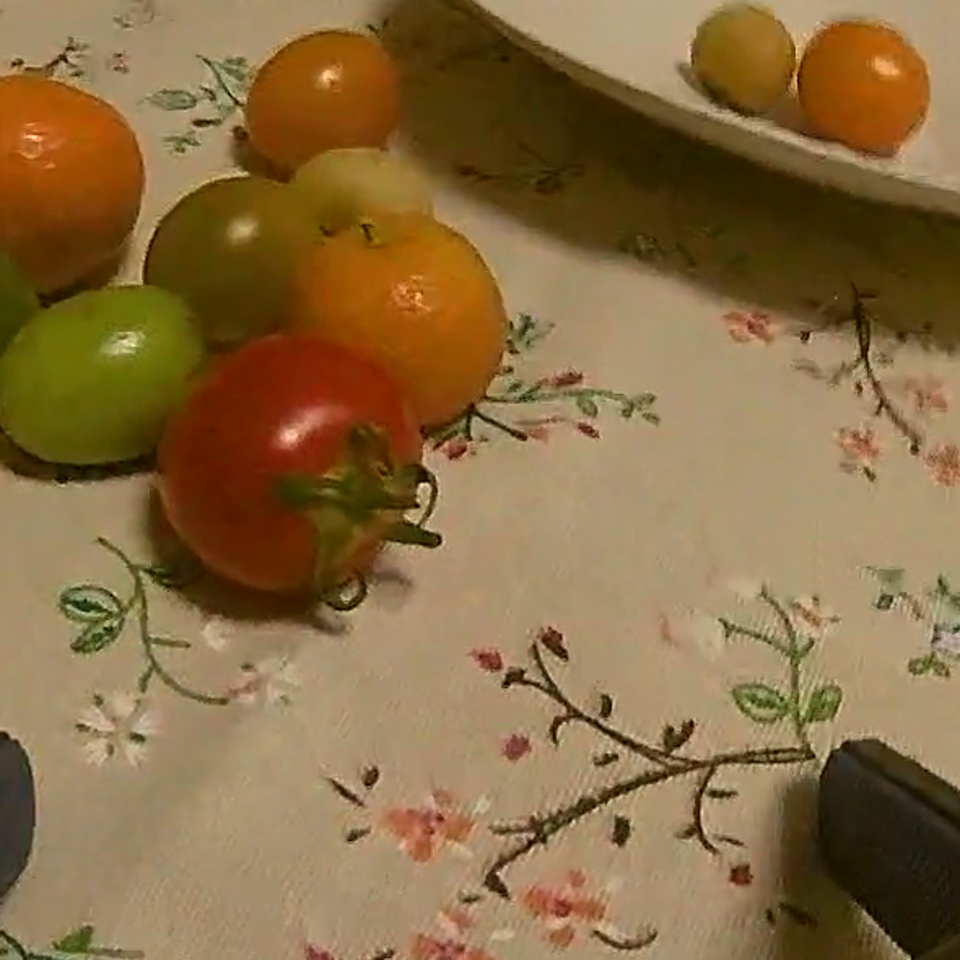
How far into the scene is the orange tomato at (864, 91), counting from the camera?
252 mm

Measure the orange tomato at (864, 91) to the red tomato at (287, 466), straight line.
174 mm

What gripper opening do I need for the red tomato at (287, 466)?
35 mm

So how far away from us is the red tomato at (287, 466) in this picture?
155 mm

